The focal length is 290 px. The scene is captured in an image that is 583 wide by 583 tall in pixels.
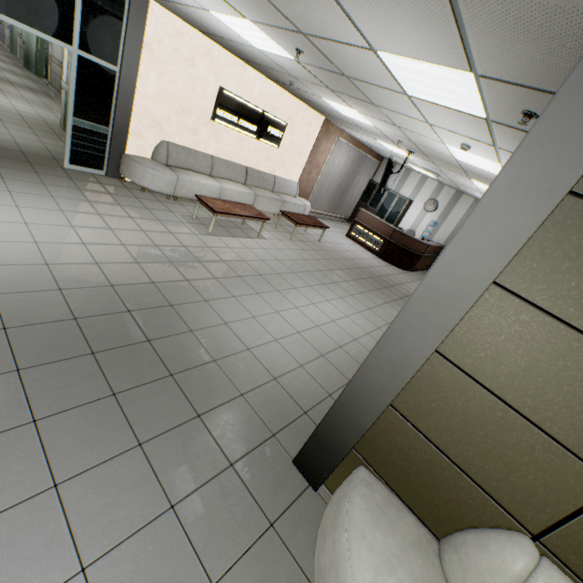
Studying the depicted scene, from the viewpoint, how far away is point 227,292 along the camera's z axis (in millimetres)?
4430

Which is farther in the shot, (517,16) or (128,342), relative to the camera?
(128,342)

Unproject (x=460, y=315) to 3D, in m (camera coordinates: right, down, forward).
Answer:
(0.94, 0.13, 1.63)

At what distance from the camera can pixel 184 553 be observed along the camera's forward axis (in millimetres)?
1764

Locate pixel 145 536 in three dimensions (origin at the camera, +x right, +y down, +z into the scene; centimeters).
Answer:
(-88, 147, 175)

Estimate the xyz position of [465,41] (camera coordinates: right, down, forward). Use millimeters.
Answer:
(1183, -1696, 1977)

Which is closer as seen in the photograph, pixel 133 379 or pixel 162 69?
pixel 133 379

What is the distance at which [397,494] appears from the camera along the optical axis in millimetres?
1994

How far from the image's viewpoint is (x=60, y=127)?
792 cm

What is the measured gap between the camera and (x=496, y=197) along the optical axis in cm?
147

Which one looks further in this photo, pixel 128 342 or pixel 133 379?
pixel 128 342

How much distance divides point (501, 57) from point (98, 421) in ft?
12.5

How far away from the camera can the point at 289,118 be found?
871 centimetres

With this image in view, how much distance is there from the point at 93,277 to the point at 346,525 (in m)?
3.56

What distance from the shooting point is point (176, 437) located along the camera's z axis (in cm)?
231

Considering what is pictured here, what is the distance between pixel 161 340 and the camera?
310 cm

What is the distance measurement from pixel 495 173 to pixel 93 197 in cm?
737

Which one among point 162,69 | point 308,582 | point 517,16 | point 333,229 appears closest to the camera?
point 517,16

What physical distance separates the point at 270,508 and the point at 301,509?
26cm

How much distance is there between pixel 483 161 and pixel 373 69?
2.92 metres

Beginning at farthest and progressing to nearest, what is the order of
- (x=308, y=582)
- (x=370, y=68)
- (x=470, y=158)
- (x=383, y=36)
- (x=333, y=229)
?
(x=333, y=229), (x=470, y=158), (x=370, y=68), (x=383, y=36), (x=308, y=582)

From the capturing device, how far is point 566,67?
173 centimetres

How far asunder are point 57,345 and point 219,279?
2405mm
